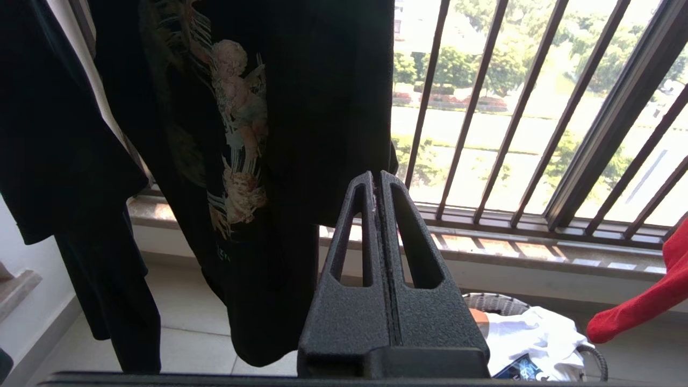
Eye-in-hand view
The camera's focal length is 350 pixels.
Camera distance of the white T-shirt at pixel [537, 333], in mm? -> about 885 mm
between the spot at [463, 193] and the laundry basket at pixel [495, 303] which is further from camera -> the spot at [463, 193]
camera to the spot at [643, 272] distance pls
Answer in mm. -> about 1191 mm
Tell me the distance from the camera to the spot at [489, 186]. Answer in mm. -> about 1194 mm
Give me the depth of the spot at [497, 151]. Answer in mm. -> about 1129 mm
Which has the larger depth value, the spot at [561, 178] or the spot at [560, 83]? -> the spot at [561, 178]
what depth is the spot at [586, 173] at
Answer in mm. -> about 1107 mm
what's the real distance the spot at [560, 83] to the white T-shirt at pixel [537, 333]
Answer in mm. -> about 687 mm
